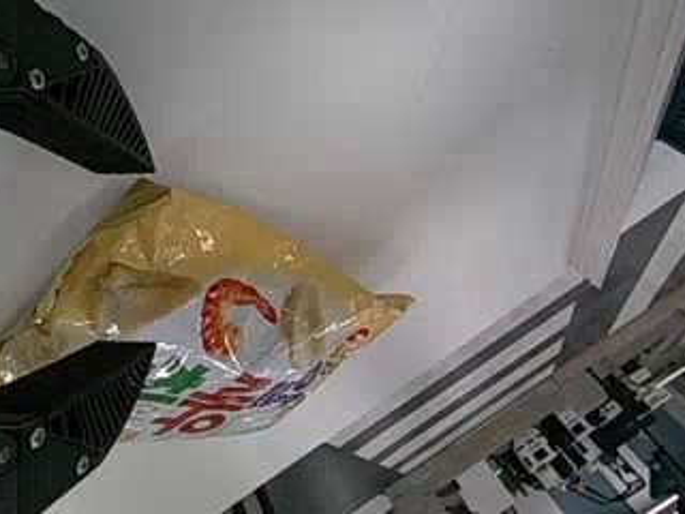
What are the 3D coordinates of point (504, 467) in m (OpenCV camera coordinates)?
(2.998, 3.949, 8.915)

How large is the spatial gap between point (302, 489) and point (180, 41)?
430.2 centimetres

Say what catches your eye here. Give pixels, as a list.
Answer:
- yellow bag (168, 243)

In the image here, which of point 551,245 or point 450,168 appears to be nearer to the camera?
point 450,168

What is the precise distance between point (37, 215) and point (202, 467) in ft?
1.261

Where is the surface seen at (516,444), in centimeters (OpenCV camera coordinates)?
(304.7, 330.2, 841.0)

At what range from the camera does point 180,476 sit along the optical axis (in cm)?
48.4

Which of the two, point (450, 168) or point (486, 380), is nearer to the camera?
point (450, 168)

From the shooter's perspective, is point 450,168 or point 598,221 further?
point 598,221

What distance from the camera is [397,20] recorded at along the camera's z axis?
0.768 feet

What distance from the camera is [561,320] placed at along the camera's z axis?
420.7cm

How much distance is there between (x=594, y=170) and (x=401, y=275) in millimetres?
214

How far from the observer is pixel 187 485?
51.1 cm

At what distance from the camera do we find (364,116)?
0.880 ft

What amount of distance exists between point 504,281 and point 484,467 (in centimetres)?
837.6

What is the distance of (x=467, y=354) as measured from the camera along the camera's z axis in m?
3.496

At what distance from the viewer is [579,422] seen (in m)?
8.201

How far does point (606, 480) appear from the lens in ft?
40.365
